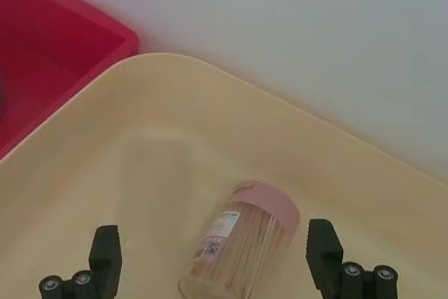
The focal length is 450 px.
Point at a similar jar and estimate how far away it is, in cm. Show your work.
Location: (241, 247)
Opposite edges: (205, 233), (273, 270)
Apparent size = √((273 - 205)² + (270 - 233)²) = 77 px
Physical size ≈ 4.6 cm
Depth = focal length · physical size / apparent size = 450 · 4.6 / 77 = 26.9 cm
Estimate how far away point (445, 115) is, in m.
0.267
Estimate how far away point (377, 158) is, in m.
0.289
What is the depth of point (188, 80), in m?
0.315
